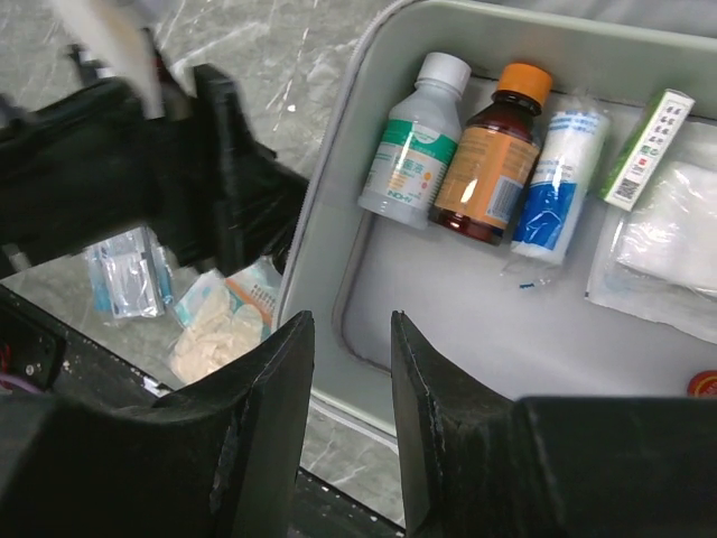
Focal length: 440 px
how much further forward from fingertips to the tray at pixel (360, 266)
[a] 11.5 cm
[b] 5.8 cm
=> [a] 11.5 cm
